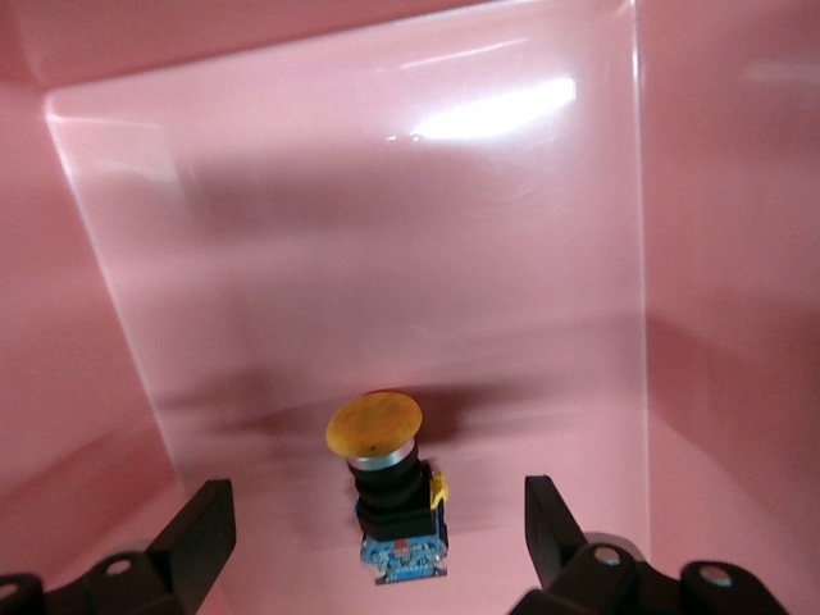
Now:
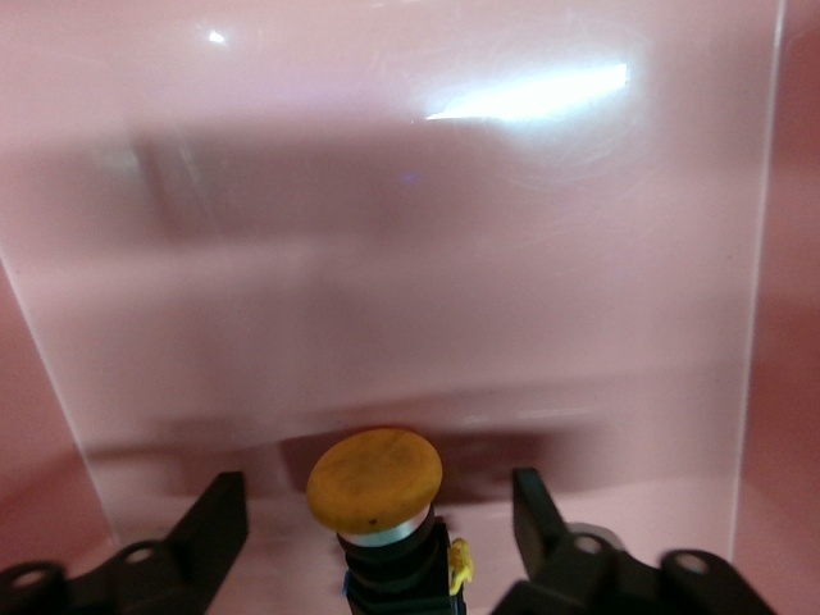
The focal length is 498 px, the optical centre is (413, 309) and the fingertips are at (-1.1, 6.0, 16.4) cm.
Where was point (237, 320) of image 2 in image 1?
[263, 299]
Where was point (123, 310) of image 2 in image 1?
[180, 293]
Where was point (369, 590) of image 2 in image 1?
[371, 505]
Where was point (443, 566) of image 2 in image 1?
[427, 491]
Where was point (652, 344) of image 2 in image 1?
[578, 307]
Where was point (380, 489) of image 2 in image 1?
[378, 428]
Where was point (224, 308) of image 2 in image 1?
[253, 290]
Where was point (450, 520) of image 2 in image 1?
[432, 463]
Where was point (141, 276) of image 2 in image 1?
[192, 267]
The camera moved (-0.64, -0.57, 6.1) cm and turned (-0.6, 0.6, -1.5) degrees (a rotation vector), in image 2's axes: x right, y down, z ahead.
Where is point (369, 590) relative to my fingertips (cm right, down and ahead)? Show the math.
Same point in image 1: (371, 505)
Lens distortion: small
Without the rotation = (371, 505) rotated by (0.6, -0.6, 1.5) degrees = (361, 498)
Disparity in y = 498 - 590 = -92 px
Pixels from centre = 498 - 309 = 189 px
Depth = (focal length * move down - pixels from centre * move ahead) / disparity = (498 * (-0.57) - 189 * 6.1) / (-92) = (-283.86 - 1152.9) / (-92) = -1436.76 / (-92) = 15.6 cm
Right of the camera = (x - centre x) * depth / focal length = (369 - 413) * 15.6 / 498 = -1.4 cm
Down from the camera = (y - centre y) * depth / focal length = (590 - 309) * 15.6 / 498 = 8.8 cm
Offset = (right, down, depth) - fingertips = (-1.4, 8.8, 15.6) - (-1.1, 6.0, 16.4) = (-0.3, 2.8, -0.8) cm
Between the fingers? no
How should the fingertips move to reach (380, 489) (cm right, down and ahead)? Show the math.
Same point in image 1: (378, 428)
Lens distortion: small
Without the rotation = (378, 428) rotated by (0.6, -0.6, 1.5) degrees = (370, 422)
Disparity in y = 422 - 489 = -67 px
Pixels from centre = 422 - 309 = 113 px
Depth = (focal length * move down - pixels from centre * move ahead) / disparity = (498 * (-0.57) - 113 * 6.1) / (-67) = (-283.86 - 689.3) / (-67) = -973.16 / (-67) = 14.5 cm
Right of the camera = (x - centre x) * depth / focal length = (380 - 413) * 14.5 / 498 = -1.0 cm
Down from the camera = (y - centre y) * depth / focal length = (489 - 309) * 14.5 / 498 = 5.2 cm
Offset = (right, down, depth) - fingertips = (-1.0, 5.2, 14.5) - (-1.1, 6.0, 16.4) = (0.1, -0.8, -1.9) cm
Between the fingers? yes
